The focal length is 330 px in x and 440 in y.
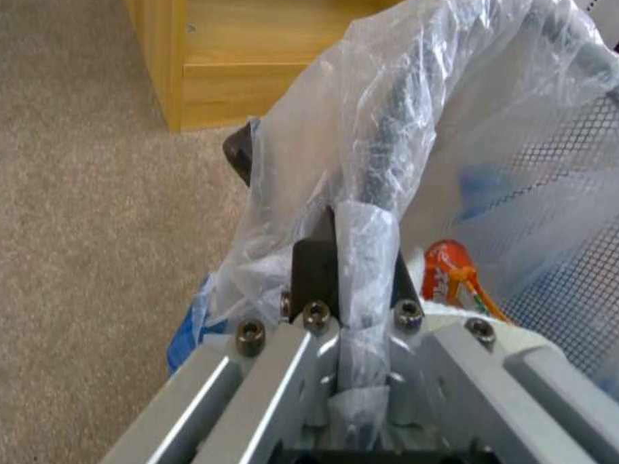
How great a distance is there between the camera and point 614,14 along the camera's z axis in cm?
120.4

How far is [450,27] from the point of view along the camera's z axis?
0.121m

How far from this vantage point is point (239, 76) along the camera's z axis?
0.558m

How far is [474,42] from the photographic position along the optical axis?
5.14 inches

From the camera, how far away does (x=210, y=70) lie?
0.535 m
